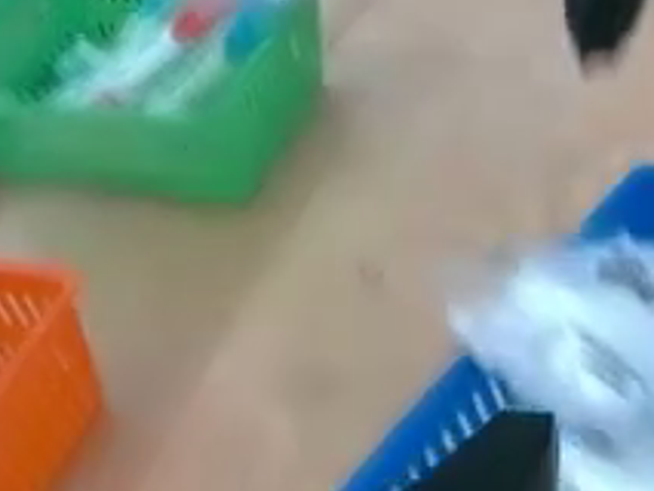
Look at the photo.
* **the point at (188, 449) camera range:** 35.4 cm
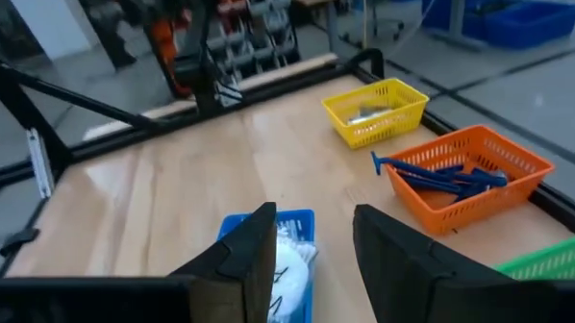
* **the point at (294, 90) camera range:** 76.9 cm
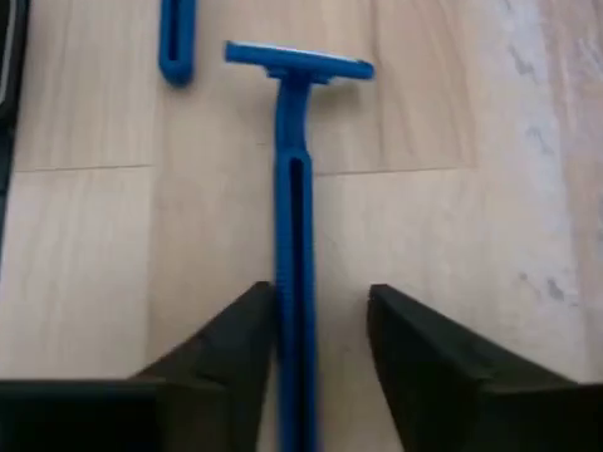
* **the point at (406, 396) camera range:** 8.1 cm
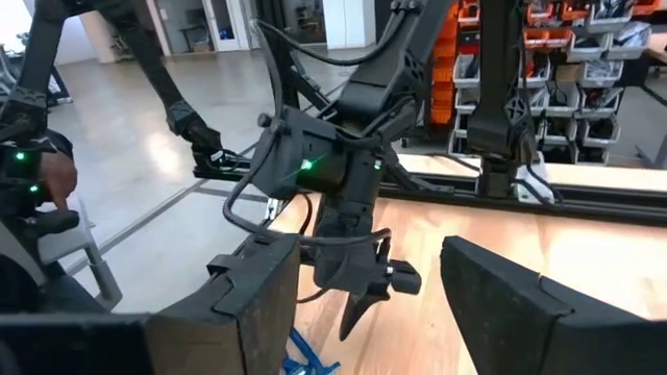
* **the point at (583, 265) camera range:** 42.7 cm
